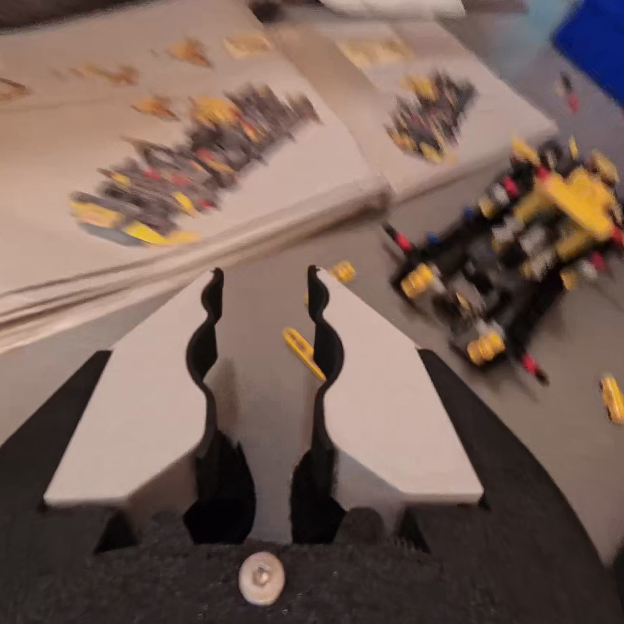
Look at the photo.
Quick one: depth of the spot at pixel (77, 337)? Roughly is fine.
16 centimeters
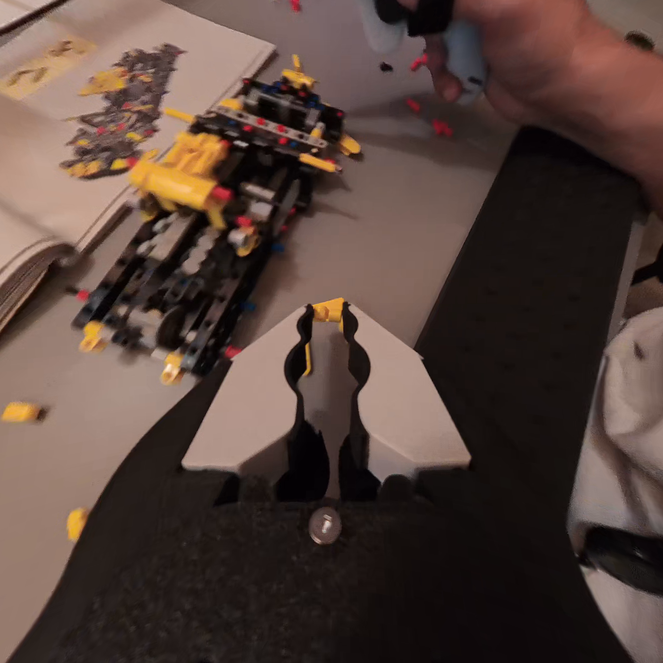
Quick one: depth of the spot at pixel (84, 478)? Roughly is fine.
15 centimeters
